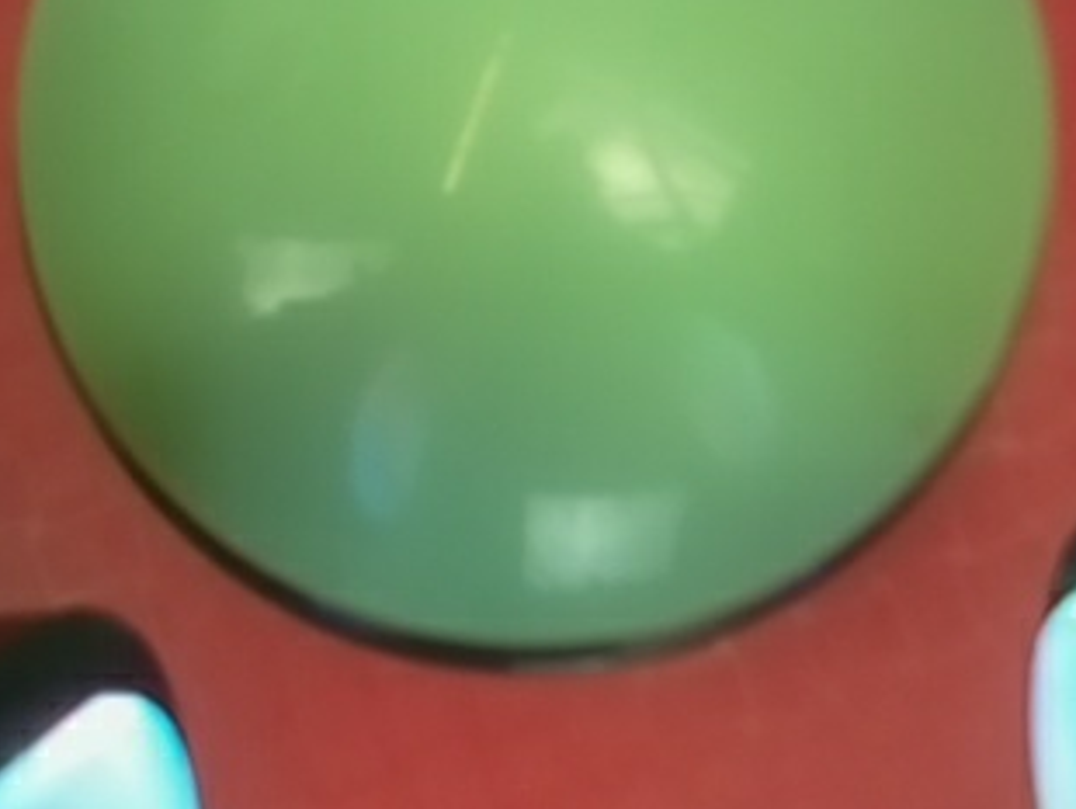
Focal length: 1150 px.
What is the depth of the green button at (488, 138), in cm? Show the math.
Physical size ≈ 6.9 cm
Opposite edges: (19, 138), (1053, 138)
Size in pixels = 1053 - 19 = 1034 px
Depth = focal length × physical size / size in pixels = 1150 × 6.9 / 1034 = 7.7 cm
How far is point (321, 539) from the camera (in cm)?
7.3
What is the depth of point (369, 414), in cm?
7.2
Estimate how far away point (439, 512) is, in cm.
7.3
